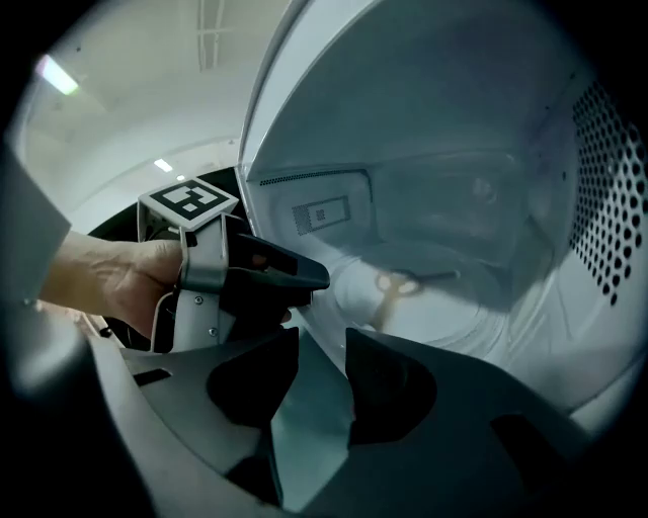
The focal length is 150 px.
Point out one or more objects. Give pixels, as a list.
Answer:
- clear glass turntable plate [436,293]
- perforated cavity wall [609,222]

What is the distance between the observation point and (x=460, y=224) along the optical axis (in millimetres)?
208

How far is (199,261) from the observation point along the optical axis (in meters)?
0.073

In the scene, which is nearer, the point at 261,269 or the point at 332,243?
the point at 261,269

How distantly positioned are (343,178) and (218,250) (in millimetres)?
273

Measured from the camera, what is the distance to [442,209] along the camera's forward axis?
0.745 ft

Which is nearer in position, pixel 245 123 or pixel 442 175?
pixel 245 123

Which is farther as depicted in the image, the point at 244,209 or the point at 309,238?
the point at 309,238

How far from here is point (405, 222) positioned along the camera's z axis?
11.87 inches

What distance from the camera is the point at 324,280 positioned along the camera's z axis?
15.1 cm

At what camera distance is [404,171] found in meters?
0.252

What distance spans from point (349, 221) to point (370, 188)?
88 millimetres

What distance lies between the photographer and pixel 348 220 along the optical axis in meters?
0.345

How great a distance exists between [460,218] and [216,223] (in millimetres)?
328

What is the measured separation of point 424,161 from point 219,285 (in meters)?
0.319

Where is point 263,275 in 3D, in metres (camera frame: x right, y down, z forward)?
(-0.047, 0.017, 0.114)

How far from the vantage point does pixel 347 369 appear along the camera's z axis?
0.305 ft

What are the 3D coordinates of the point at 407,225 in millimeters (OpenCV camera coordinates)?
(178, -62, 301)
